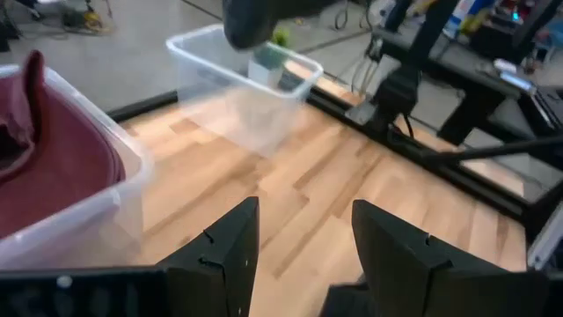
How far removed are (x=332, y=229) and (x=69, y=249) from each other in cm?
39.3

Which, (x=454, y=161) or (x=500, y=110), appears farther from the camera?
(x=500, y=110)

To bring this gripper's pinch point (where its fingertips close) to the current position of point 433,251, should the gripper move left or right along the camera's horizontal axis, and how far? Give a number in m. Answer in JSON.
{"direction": "right", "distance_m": 0.025}

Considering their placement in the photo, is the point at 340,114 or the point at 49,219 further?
the point at 340,114

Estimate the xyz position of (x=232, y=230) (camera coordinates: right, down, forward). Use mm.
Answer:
(-14, 19, 76)

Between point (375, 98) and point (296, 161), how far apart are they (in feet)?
0.783

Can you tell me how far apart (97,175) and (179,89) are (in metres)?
0.323

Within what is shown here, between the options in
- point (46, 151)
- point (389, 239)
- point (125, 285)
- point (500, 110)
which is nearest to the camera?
point (125, 285)

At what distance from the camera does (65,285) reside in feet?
0.114

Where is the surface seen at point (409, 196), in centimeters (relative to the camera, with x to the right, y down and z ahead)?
(29.0, 8.3, 65.5)

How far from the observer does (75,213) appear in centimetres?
24.0

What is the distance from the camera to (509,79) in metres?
0.838

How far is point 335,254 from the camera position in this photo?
1.594 feet

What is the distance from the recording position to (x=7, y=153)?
298 mm

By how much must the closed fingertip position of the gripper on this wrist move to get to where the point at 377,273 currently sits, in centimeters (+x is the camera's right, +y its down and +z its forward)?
(1.8, 1.5, -2.5)

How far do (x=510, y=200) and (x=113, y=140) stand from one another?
75.7 cm

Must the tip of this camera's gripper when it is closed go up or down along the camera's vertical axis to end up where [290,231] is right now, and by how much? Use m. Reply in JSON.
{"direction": "down", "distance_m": 0.102}

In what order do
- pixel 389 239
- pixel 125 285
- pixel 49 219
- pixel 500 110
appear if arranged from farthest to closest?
pixel 500 110
pixel 49 219
pixel 389 239
pixel 125 285

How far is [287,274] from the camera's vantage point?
430mm

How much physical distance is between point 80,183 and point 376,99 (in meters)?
0.585

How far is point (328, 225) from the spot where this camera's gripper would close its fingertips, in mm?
438

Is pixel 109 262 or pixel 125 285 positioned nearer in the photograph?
pixel 125 285

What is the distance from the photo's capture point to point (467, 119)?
0.902 meters

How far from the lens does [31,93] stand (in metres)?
0.301

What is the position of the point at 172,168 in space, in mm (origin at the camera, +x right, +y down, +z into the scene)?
(-196, 14, 502)

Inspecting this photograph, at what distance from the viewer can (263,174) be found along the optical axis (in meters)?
0.568

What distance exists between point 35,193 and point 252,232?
12.75 inches
